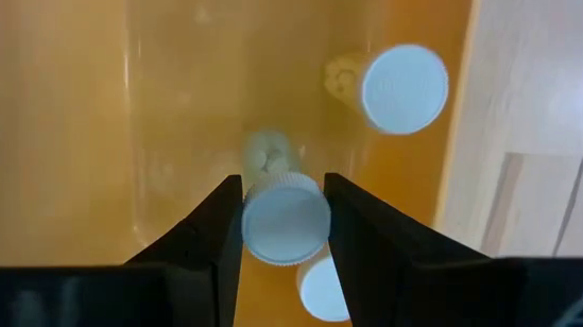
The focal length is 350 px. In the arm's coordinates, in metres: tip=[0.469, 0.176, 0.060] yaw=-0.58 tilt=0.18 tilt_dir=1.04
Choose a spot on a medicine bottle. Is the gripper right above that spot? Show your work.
Medicine bottle: at (285, 223)
Going straight down, the gripper lands at: (291, 191)
Offset right in the image ≈ -0.002 m
Offset up in the image ≈ -0.005 m
Image right, in the arm's axes = (cos(yaw), sin(yaw)) = (cos(-0.58), sin(-0.58)) = (0.836, -0.548)
Image up, in the arm's axes = (-sin(yaw), cos(yaw)) = (0.548, 0.836)
Move = offset right · image right + offset up · image up = -0.002 · (0.836, -0.548) + (-0.005) · (0.548, 0.836) = (-0.004, -0.003) m
New position = tip + move = (0.469, 0.176) + (-0.004, -0.003) = (0.465, 0.173) m
Distance to move = √((-0.004)² + (-0.003)²) = 0.005 m
Lined up (within 0.02 m)? 0.005 < 0.02, so yes
